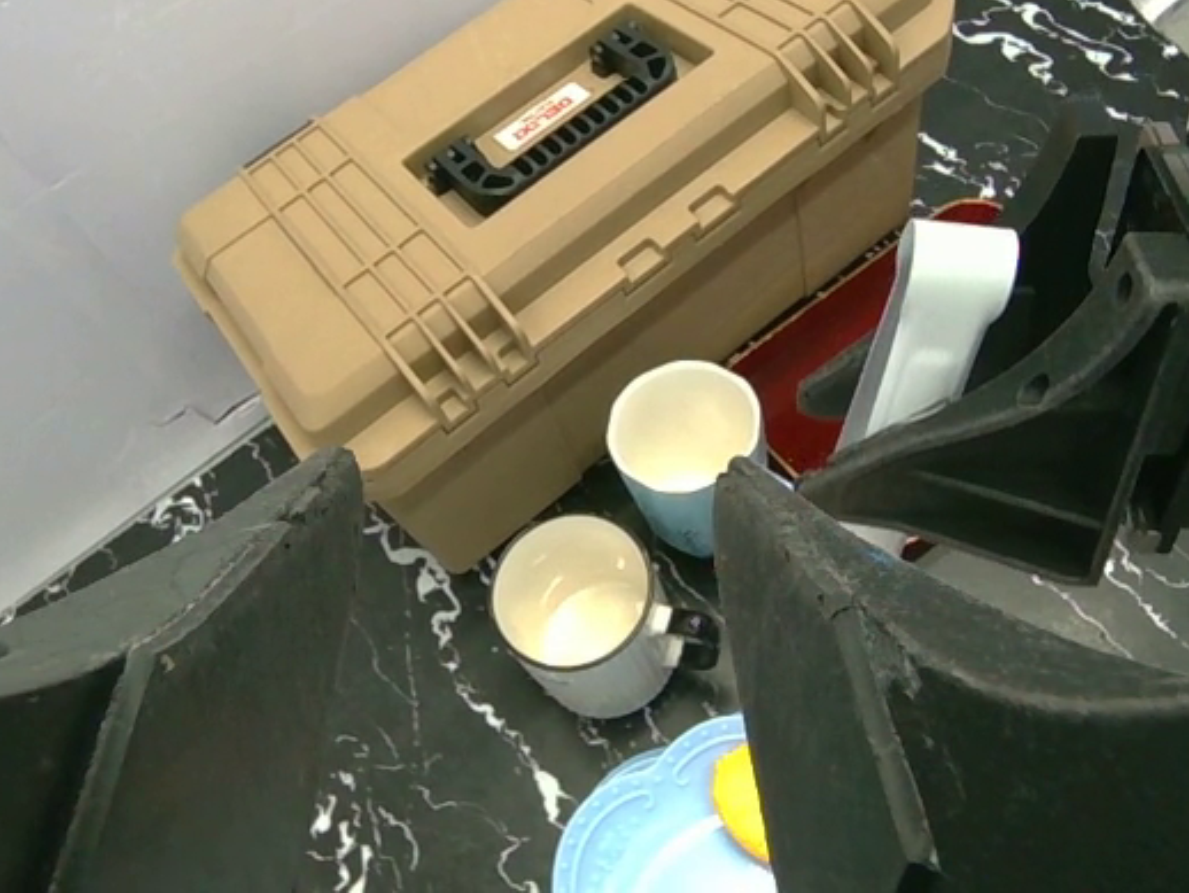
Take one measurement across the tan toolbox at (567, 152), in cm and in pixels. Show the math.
Real size: about 26.7 cm
Endpoints: (466, 25), (729, 355)
Apparent size = sqrt((729 - 466)^2 + (355 - 25)^2) = 422 px
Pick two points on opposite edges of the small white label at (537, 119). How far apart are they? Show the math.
Real size: about 5.9 cm
Endpoints: (502, 145), (582, 87)
Apparent size = sqrt((582 - 502)^2 + (145 - 87)^2) = 99 px
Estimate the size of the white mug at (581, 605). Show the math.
Real size: about 11.4 cm
Endpoints: (515, 537), (661, 687)
Apparent size = sqrt((661 - 515)^2 + (687 - 537)^2) = 209 px
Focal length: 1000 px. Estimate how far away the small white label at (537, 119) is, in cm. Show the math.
Depth = focal length * real size / apparent size = 1000 * 5.9 / 99 = 59.6 cm
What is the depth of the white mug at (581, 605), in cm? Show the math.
Depth = focal length * real size / apparent size = 1000 * 11.4 / 209 = 54.5 cm
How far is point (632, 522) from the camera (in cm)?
62.8
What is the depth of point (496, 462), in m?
0.57
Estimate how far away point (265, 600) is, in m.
0.10
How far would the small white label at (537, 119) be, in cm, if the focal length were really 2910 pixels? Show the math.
Depth = focal length * real size / apparent size = 2910 * 5.9 / 99 = 173.4 cm
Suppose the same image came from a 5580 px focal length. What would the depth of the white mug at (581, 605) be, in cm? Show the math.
Depth = focal length * real size / apparent size = 5580 * 11.4 / 209 = 304.4 cm
